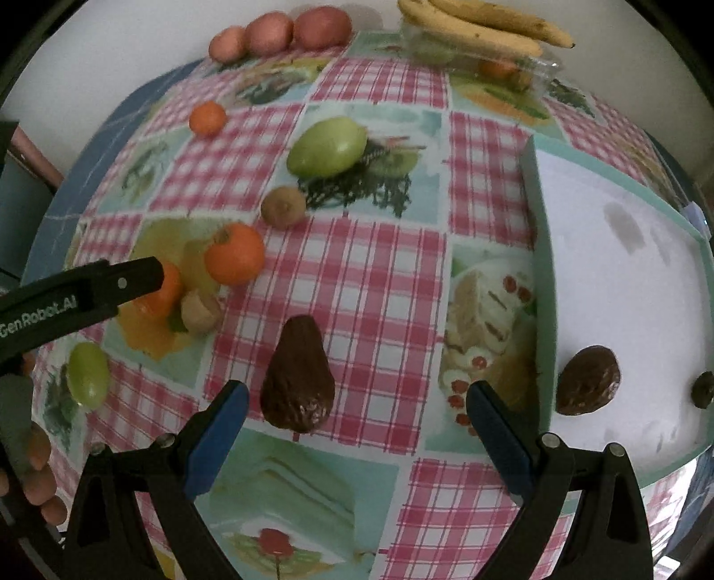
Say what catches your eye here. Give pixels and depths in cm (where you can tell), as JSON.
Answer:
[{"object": "white tray", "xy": [541, 277], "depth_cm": 12.5}, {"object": "dark brown avocado", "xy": [297, 386], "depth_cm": 11.0}, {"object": "clear plastic box", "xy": [535, 67]}, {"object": "orange", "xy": [163, 290], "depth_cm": 13.2}]

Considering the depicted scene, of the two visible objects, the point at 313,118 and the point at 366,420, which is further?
the point at 313,118

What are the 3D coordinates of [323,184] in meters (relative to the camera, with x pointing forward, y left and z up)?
(0.169, 0.022, 0.081)

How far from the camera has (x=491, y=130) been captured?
0.169 meters

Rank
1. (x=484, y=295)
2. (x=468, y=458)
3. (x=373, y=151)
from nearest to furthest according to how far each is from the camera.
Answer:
(x=468, y=458) < (x=484, y=295) < (x=373, y=151)

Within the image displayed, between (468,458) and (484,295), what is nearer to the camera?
(468,458)

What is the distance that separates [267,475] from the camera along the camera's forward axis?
123 mm

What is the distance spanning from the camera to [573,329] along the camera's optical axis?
12.6 centimetres

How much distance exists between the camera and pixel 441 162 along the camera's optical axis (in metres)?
0.167

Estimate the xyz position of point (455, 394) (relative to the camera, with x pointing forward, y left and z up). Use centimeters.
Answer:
(12.8, -5.1, -4.5)

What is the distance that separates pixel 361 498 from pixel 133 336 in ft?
0.612

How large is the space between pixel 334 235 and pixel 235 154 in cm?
12.6

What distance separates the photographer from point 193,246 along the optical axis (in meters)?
0.166

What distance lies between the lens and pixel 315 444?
0.417ft

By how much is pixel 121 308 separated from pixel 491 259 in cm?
26.8

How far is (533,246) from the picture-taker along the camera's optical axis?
14.2 centimetres

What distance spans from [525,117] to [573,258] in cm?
15.0

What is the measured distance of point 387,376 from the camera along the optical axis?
0.134 m
